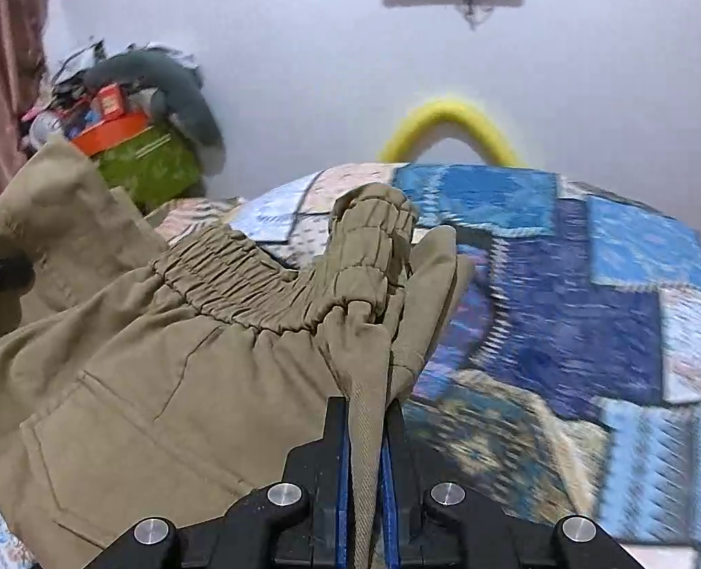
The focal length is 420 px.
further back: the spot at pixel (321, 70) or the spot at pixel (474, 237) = The spot at pixel (321, 70).
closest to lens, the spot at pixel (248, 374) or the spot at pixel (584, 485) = The spot at pixel (248, 374).
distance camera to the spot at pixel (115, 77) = 1.253m.
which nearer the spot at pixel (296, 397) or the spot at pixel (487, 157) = The spot at pixel (296, 397).
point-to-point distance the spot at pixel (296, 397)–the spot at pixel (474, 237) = 0.444m.
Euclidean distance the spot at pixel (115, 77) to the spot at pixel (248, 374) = 1.597m.
